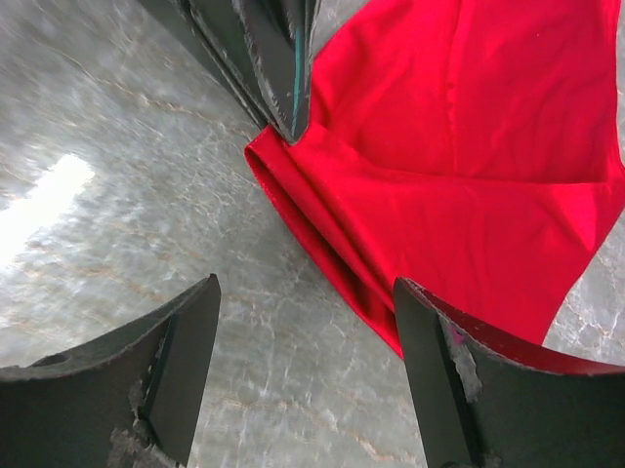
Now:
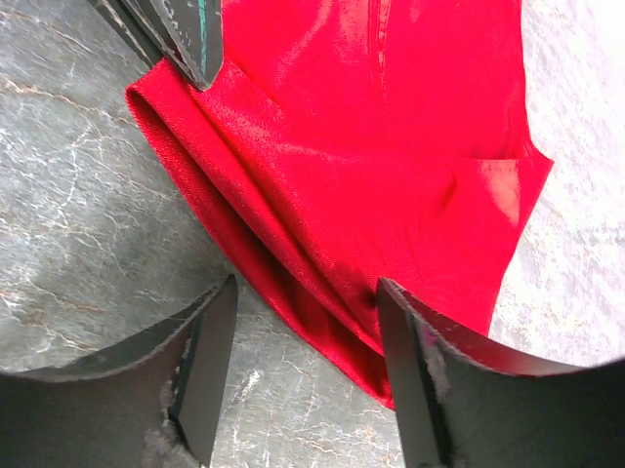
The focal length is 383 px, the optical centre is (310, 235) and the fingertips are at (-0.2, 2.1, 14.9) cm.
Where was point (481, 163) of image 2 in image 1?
[551, 187]
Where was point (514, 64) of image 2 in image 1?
[601, 86]
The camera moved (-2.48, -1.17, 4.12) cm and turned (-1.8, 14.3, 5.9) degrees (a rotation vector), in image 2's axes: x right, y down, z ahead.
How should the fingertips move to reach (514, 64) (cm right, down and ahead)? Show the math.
Match in image 1: (601, 86)
Lens distortion: small
Corrected for the turn = (601, 86) rotated by (1.8, -14.3, -5.9) degrees = (460, 72)
Disparity in x = 460 - 514 = -54 px
Pixels from centre = 460 - 310 = 150 px
Depth = (focal length * move right - pixels from centre * move ahead) / disparity = (383 * (-2.48) - 150 * 4.12) / (-54) = (-949.84 - 618) / (-54) = -1567.84 / (-54) = 29.0 cm
Right of the camera: about 15.6 cm
Down from the camera: about -13.1 cm
Offset = (right, down, depth) - fingertips = (15.6, -13.1, 29.0) - (-0.2, 2.1, 14.9) = (15.8, -15.2, 14.1) cm
Between the fingers? no
